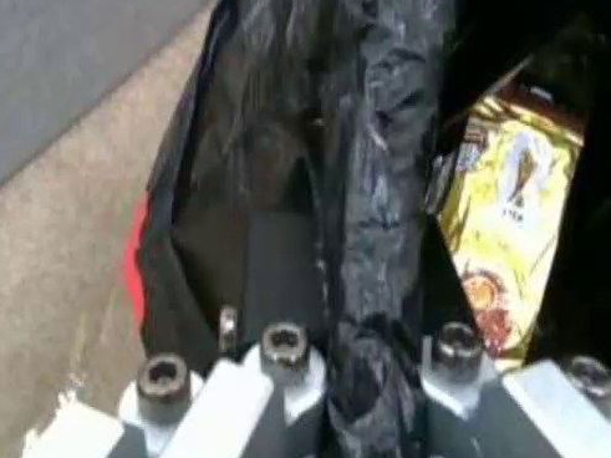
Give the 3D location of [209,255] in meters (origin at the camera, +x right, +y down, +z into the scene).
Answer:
(-0.022, 0.005, 0.142)

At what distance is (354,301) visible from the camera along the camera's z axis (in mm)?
97

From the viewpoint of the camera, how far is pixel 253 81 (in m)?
0.13

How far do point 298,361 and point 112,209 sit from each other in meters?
0.45

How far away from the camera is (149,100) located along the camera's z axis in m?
0.57

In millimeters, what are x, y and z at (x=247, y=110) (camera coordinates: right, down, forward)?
(-13, -20, 133)

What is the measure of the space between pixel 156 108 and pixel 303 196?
0.48m

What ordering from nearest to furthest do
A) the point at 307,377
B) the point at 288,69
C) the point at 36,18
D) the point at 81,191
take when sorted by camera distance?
the point at 307,377 → the point at 288,69 → the point at 36,18 → the point at 81,191

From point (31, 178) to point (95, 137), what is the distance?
6.2 centimetres

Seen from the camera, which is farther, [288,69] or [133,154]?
[133,154]

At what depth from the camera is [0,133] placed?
0.47 metres

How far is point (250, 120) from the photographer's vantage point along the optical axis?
5.19 inches

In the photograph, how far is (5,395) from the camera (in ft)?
1.43

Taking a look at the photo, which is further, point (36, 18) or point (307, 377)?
point (36, 18)

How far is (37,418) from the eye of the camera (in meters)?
0.43

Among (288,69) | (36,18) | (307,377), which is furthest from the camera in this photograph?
(36,18)

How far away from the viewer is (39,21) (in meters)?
0.44

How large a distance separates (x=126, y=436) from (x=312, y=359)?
3.1 cm

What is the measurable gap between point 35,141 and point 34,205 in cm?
4.2

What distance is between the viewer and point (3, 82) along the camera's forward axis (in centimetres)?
43.9

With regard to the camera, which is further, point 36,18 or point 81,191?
point 81,191

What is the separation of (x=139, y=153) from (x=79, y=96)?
6.5 centimetres

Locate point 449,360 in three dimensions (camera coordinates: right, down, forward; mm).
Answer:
(22, 15, 97)
